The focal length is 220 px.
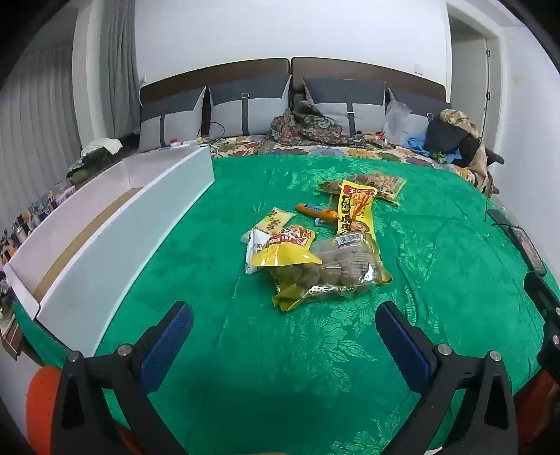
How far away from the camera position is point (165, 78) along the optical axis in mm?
1186

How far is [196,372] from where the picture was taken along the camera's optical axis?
0.173 metres

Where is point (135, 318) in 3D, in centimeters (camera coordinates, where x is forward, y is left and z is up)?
(21.5, 18.7, -9.9)

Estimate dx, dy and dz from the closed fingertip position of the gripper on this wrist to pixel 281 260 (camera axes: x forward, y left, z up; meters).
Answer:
(0.067, 0.001, 0.017)

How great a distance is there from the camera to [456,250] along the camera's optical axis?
0.291m

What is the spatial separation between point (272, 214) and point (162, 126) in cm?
144.4

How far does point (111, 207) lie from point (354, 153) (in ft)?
3.266

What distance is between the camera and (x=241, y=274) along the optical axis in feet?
0.909

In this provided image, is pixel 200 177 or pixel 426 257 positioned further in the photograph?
pixel 200 177

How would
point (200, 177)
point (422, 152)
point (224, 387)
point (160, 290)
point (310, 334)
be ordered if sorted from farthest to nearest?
point (422, 152), point (200, 177), point (160, 290), point (310, 334), point (224, 387)

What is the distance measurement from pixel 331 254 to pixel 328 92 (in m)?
1.373

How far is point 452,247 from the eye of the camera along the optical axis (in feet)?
0.978

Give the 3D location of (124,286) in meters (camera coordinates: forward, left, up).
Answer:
(0.240, 0.223, -0.064)

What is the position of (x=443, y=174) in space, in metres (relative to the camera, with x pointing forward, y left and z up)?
(0.588, -0.576, 0.237)

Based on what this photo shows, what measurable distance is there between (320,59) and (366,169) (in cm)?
121.1

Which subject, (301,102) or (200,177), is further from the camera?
(301,102)

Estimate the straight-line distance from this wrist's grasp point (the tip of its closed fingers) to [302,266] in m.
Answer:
0.089

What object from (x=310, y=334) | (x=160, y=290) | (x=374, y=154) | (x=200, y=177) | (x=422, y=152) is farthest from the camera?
(x=422, y=152)

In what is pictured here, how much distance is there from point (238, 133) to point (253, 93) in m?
0.298

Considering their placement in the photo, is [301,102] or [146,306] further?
[301,102]

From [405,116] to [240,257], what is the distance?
1.442 m

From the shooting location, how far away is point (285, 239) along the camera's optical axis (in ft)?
0.698

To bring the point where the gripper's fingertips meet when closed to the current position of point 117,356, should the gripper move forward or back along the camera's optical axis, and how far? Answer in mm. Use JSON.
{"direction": "back", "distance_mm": 77}

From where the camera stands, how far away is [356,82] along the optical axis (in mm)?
1116

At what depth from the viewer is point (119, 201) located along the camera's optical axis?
1.529 feet

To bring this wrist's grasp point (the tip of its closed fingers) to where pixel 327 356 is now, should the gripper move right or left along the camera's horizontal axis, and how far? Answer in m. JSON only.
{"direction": "right", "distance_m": 0.044}

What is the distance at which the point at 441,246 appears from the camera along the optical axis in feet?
0.987
